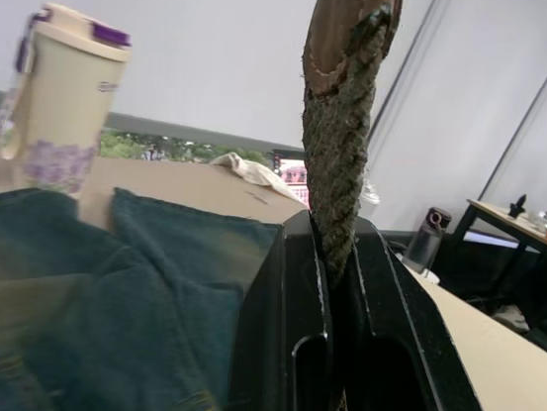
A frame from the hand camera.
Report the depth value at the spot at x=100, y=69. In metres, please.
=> Approximately 0.372 m.
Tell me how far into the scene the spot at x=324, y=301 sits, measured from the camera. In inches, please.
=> I'd say 2.4 in.
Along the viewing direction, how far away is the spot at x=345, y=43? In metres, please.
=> That's 0.067 m.
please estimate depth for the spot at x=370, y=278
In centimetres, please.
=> I'd say 6.4 cm.
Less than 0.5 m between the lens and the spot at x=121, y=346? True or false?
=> True.
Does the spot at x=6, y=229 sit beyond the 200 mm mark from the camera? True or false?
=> True.
